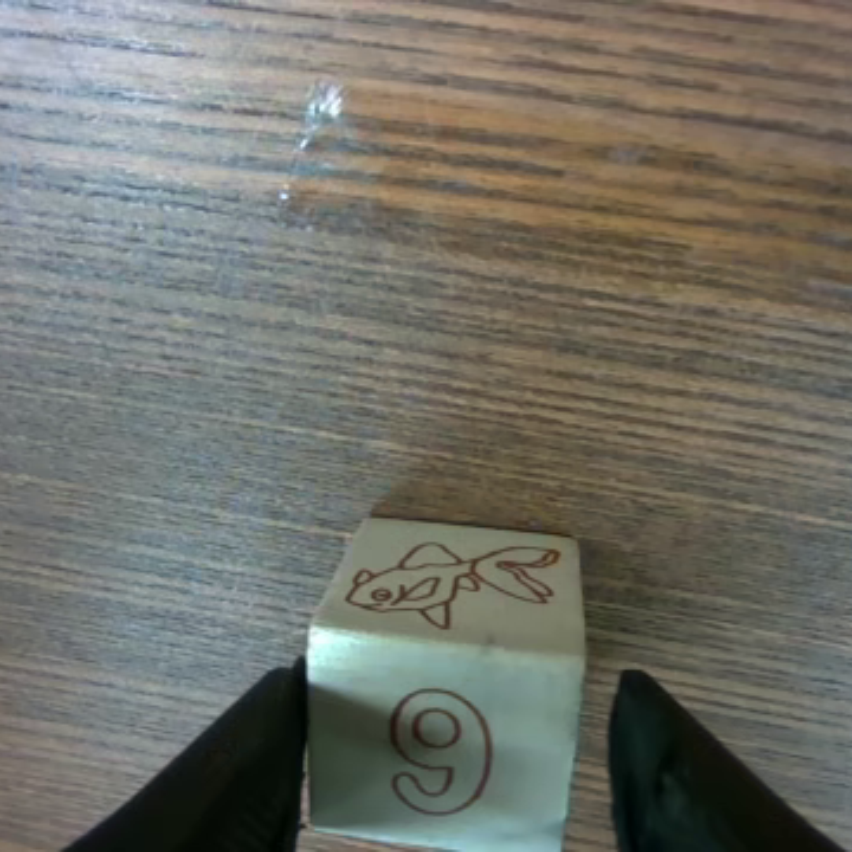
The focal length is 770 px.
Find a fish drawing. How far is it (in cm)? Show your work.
Position in the image: (415, 588)
Edges: (354, 581), (550, 591)
Span in the image = sqrt((550 - 354)**2 + (591 - 581)**2) = 196 px
Real span ~ 2.4 cm
Distance = focal length * real span / span in the image = 770 * 2.4 / 196 = 9.4 cm
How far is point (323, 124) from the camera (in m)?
0.09
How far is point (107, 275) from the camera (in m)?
0.10
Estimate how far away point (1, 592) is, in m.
0.12
